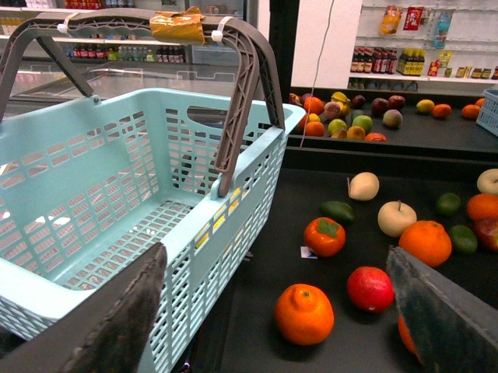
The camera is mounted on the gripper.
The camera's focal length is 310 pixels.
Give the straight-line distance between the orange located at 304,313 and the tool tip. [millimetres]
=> around 407 mm
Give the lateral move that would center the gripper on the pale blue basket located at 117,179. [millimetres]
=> 208 mm to the left
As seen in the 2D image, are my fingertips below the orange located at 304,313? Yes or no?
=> no
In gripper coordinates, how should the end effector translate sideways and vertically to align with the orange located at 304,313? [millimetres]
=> 76 mm to the right and 325 mm down
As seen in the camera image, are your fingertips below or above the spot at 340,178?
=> below
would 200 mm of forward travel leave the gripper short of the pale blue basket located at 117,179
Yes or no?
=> yes
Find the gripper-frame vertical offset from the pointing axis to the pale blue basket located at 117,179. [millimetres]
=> 154 mm down
